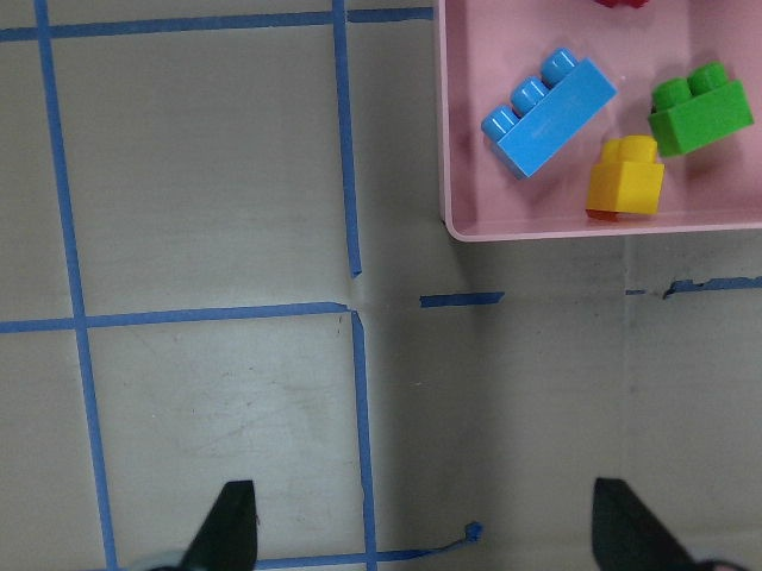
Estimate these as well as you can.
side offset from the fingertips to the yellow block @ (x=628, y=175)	Right 0.167m.
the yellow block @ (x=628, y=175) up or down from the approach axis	Up.
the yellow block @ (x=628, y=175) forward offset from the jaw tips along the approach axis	0.266m.
